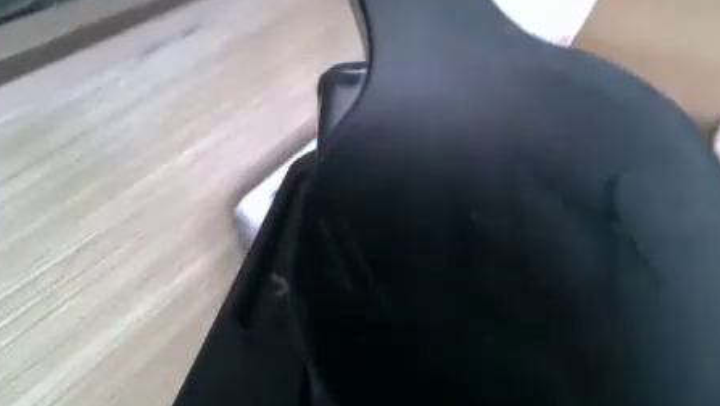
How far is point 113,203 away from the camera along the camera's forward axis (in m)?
0.25

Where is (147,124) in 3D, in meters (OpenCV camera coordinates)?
(-0.099, -0.036, 0.244)

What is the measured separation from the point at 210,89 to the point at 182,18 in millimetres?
38

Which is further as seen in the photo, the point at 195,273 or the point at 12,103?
the point at 195,273

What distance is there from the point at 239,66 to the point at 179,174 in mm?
64

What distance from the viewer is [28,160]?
0.681 ft

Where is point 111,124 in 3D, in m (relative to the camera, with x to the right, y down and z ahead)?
(-0.109, -0.034, 0.230)

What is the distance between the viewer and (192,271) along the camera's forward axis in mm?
307

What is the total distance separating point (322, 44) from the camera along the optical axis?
323 mm

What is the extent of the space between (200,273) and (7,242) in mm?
114

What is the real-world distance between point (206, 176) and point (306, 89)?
8.4 cm

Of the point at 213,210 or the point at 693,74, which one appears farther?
the point at 693,74

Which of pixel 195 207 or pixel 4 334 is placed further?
pixel 195 207

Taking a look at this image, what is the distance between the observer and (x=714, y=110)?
0.74 meters

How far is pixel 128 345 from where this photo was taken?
288mm

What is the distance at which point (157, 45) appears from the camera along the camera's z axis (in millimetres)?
233

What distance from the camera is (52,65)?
20.4 centimetres
